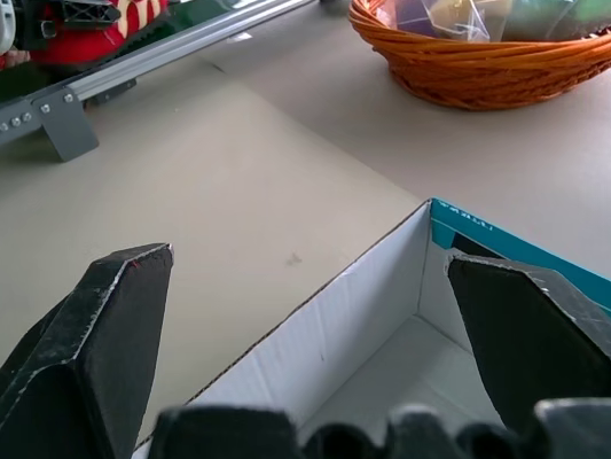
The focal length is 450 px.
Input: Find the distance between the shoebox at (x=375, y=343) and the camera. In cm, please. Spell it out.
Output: twenty-five centimetres
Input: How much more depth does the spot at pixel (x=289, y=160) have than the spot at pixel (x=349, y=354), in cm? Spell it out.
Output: seventeen centimetres
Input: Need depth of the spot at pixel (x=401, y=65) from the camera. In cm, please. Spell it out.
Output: forty-two centimetres
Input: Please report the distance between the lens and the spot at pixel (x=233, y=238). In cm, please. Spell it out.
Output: thirty-three centimetres
